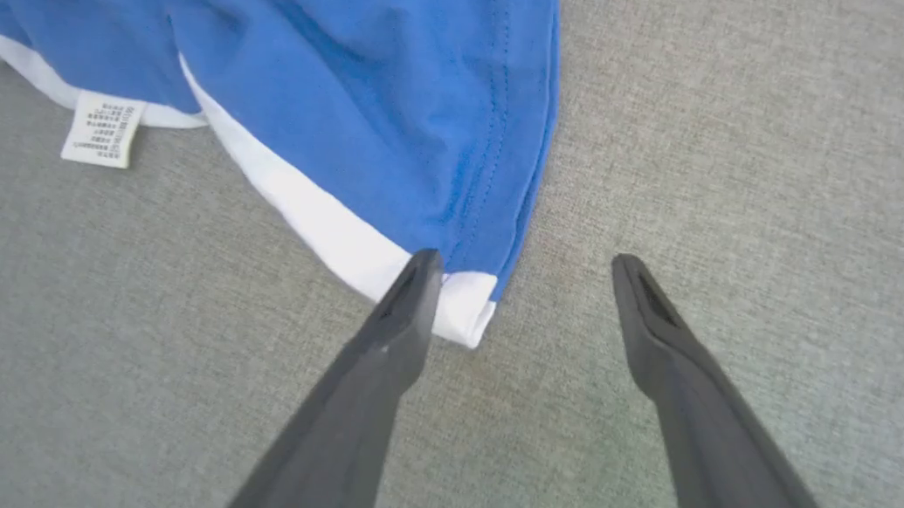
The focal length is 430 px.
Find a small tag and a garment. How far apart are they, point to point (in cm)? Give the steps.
Small tag: pixel (108, 114), depth ≈ 15.4 cm
Garment: pixel (333, 36), depth ≈ 12.7 cm
Gap across the image ≈ 9.7 cm
Depth gap = 15.4 − 12.7 = 2.7 cm
Total distance = √(gap across the image² + depth gap²) = √(9.7² + 2.7²) = 10.1 cm
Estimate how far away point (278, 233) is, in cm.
14.1
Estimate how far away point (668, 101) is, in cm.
13.7
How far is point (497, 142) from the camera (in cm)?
13.2
